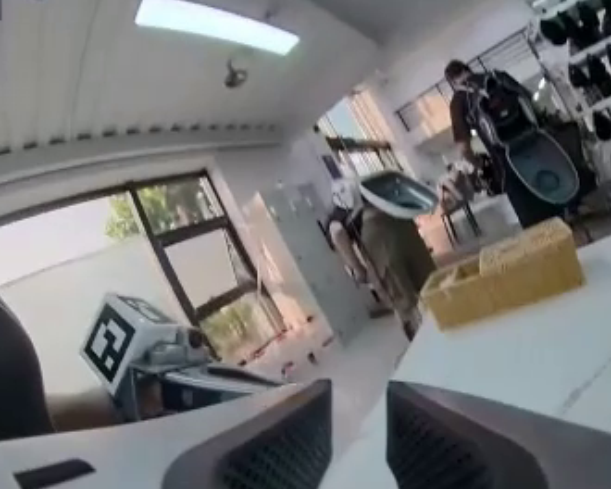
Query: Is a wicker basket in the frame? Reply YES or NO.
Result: YES
